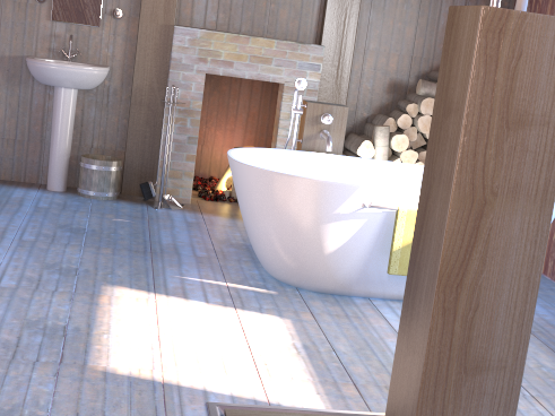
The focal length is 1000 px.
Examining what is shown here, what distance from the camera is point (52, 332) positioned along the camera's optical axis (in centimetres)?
422

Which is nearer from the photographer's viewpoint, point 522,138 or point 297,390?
point 522,138

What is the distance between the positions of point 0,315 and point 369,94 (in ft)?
13.7

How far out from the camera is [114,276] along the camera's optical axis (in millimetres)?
5240

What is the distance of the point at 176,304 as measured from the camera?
487cm

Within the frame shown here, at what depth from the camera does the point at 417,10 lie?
7.75 meters

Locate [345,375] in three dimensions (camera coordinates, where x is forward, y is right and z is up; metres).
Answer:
(4.15, 0.28, -0.70)

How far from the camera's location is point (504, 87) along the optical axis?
2286mm

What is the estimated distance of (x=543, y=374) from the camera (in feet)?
14.8

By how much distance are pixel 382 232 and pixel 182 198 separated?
2.66 m

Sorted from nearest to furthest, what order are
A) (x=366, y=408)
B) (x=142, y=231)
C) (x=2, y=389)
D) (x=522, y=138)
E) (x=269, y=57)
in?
(x=522, y=138), (x=2, y=389), (x=366, y=408), (x=142, y=231), (x=269, y=57)

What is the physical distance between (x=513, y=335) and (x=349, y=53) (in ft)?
17.9

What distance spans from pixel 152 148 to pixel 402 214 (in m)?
2.94

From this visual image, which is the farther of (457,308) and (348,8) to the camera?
(348,8)

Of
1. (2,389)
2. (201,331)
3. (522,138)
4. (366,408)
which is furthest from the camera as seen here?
(201,331)

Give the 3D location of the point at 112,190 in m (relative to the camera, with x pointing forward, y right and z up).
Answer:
(7.31, -1.19, 0.13)

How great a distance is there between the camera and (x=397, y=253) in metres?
5.18

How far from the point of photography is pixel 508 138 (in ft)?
7.58

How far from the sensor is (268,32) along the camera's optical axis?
7.62 metres

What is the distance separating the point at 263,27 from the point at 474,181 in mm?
5475

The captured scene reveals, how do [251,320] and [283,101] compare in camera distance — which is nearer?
[251,320]

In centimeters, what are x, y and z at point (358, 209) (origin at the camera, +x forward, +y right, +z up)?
(516, 42, -1)

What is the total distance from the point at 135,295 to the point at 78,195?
2.56 meters
